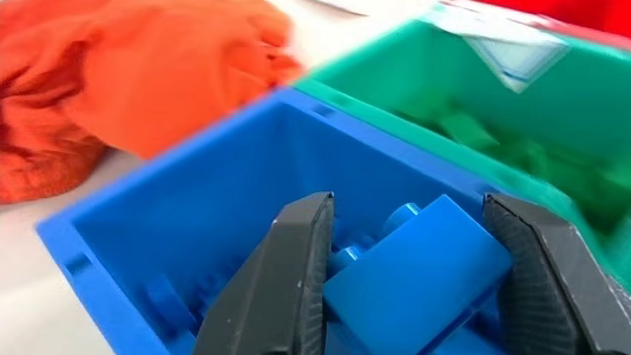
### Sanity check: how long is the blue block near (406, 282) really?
1.2 inches

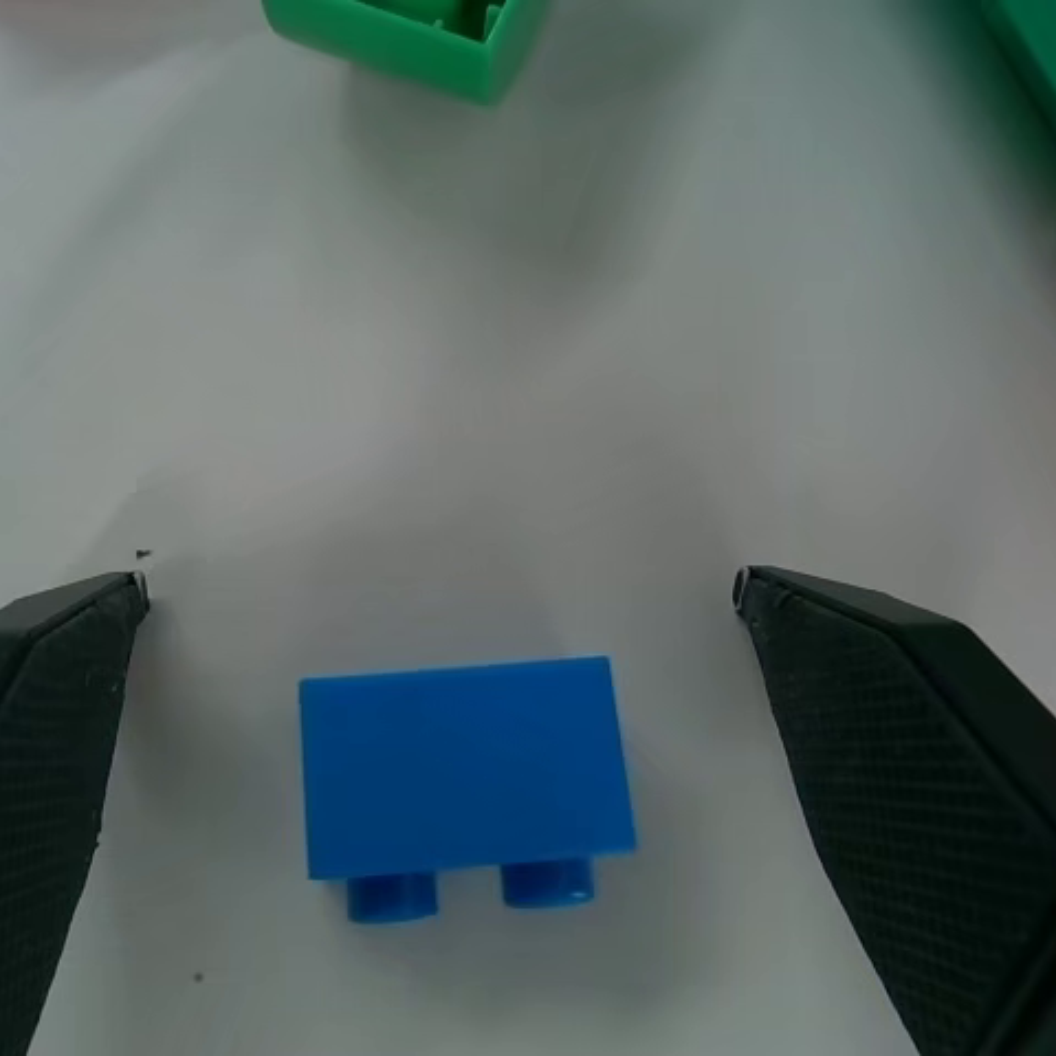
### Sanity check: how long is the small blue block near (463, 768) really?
1.2 inches

